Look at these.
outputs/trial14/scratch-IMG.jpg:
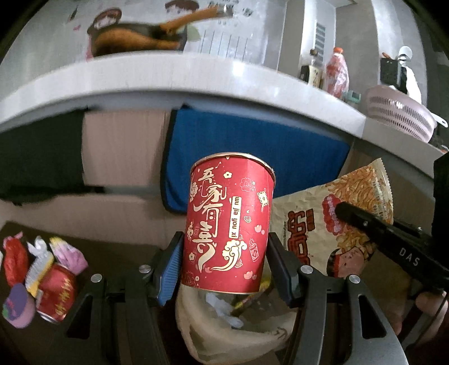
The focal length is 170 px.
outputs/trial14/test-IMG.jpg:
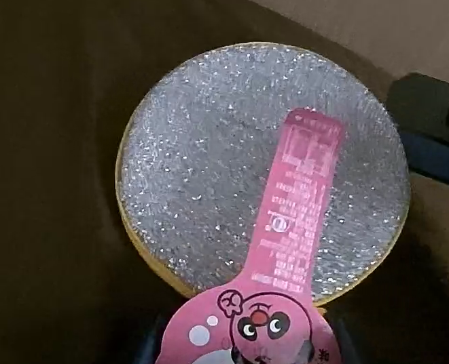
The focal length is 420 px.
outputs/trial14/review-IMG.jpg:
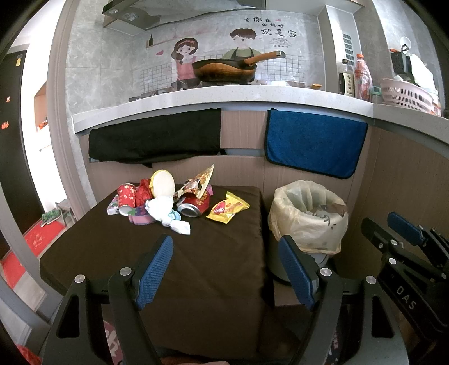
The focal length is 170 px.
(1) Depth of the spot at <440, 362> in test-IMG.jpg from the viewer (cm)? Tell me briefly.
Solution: 14.1 cm or so.
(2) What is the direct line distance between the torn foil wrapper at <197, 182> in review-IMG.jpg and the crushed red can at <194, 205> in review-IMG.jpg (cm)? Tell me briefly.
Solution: The distance is about 6.4 cm.
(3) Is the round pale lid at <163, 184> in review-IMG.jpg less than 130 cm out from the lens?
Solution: yes
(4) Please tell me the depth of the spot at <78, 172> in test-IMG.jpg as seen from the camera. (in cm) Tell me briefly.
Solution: I'd say 14.1 cm.
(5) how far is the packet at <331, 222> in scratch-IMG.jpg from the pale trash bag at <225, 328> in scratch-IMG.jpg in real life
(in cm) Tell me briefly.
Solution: The distance is about 20.0 cm.
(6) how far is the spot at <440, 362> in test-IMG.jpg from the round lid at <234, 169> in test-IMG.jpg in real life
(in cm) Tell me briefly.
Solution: Looks like 11.5 cm.
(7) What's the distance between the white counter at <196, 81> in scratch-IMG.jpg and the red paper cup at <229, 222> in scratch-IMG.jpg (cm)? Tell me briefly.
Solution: Just about 19.1 cm.
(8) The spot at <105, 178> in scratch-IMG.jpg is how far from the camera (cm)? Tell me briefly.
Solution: It's roughly 24.8 cm from the lens.
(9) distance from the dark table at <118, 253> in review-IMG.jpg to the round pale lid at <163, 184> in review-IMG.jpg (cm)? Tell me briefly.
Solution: 25.7 cm or so.
